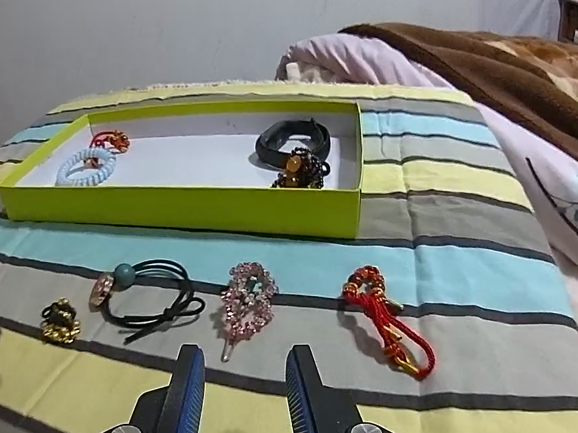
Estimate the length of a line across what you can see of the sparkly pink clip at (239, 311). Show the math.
True size ≈ 2.5 cm
Endpoints: (222, 311), (271, 311)
Size in pixels = 271 - 222 = 49 px
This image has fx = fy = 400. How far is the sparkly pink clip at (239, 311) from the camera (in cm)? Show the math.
Depth = focal length × true size / size in pixels = 400 × 2.5 / 49 = 20.4 cm
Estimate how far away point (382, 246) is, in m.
0.226
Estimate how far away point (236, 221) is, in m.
0.244
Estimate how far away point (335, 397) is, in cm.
9.3
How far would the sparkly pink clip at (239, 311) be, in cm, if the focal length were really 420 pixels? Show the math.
Depth = focal length × true size / size in pixels = 420 × 2.5 / 49 = 21.4 cm
